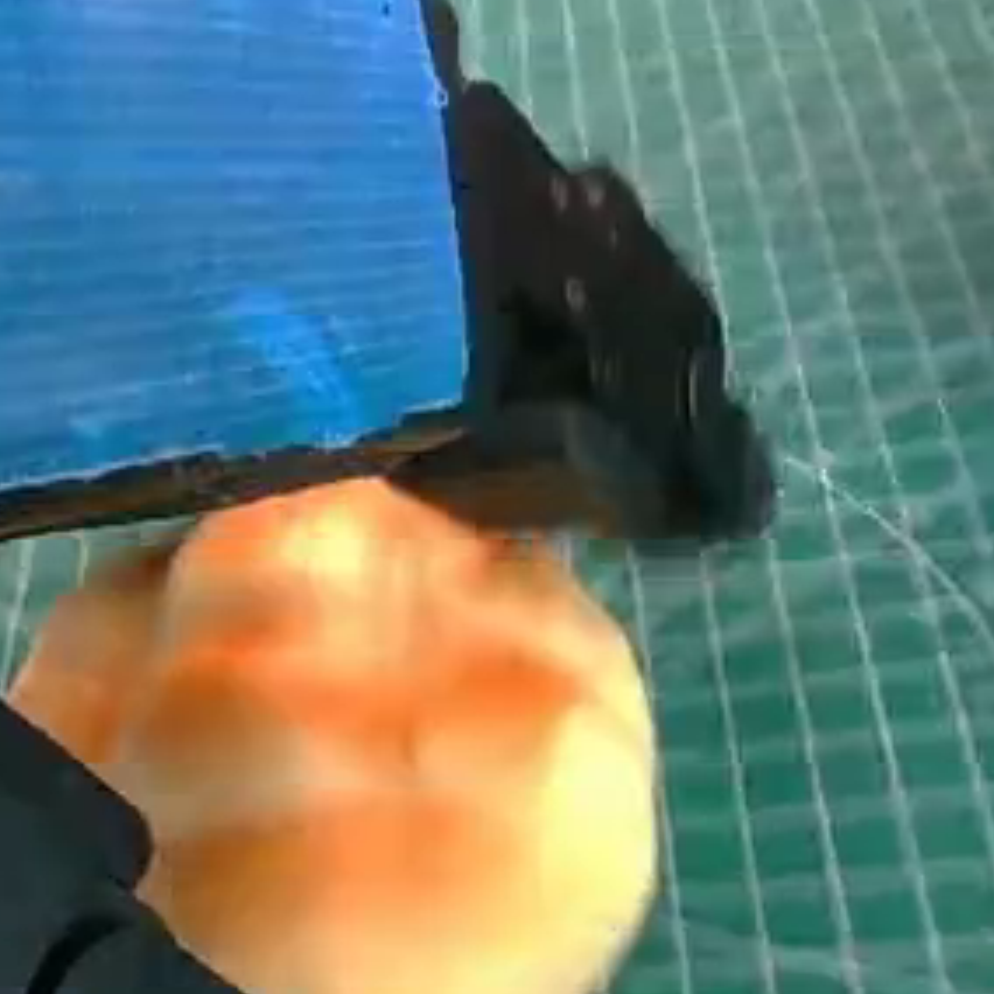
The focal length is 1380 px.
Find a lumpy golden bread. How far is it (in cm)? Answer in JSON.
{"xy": [372, 719], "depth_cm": 13.5}
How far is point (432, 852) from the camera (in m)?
0.13
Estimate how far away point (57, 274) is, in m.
0.06
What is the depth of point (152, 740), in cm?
13.5
